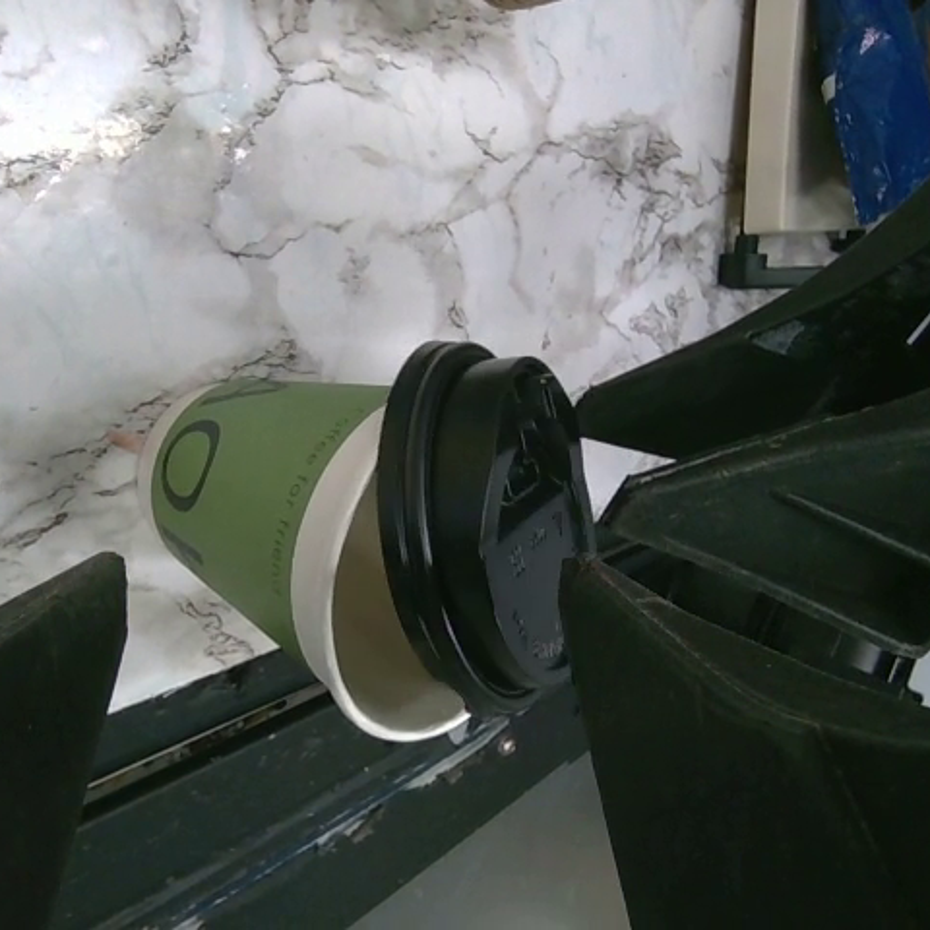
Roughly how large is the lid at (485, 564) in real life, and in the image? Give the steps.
Actual size ~ 8.1 cm
Edges: (485, 349), (485, 712)
Apparent size = 712 - 349 = 363 px
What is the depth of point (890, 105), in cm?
41.6
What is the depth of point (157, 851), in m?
0.278
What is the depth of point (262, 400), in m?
0.205
